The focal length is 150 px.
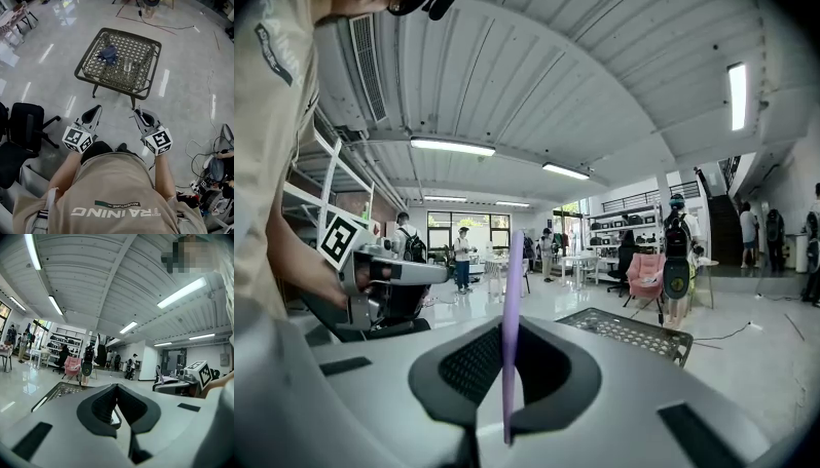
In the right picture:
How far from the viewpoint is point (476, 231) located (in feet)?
18.471

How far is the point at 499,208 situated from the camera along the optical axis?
5.780m

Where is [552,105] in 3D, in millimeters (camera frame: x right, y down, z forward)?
(359, -1710, 1737)

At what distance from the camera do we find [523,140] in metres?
2.465

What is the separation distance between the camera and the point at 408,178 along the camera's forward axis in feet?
10.651

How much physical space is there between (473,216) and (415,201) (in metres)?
2.207

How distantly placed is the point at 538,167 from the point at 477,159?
1.356 metres

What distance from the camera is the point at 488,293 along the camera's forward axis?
10.939 feet

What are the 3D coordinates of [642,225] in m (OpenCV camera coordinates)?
(2.602, -0.197, 3.096)

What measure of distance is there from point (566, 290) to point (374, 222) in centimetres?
395.7

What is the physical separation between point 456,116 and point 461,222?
4162 millimetres

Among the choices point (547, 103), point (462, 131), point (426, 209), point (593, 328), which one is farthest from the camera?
point (426, 209)

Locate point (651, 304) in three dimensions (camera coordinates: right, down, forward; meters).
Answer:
(2.192, 1.191, 2.191)

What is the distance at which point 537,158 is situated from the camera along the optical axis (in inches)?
115.42

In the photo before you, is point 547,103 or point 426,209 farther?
point 426,209

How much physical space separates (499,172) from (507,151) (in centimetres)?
97.2

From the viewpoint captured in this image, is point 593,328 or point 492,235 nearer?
point 593,328

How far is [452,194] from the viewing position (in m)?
4.665

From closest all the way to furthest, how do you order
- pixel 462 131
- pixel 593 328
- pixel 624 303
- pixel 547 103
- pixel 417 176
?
1. pixel 593 328
2. pixel 547 103
3. pixel 462 131
4. pixel 624 303
5. pixel 417 176

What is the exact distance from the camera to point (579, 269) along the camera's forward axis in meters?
3.443

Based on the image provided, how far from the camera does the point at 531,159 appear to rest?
286.1cm

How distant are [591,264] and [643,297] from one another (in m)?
1.739

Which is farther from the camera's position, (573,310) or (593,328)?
(573,310)
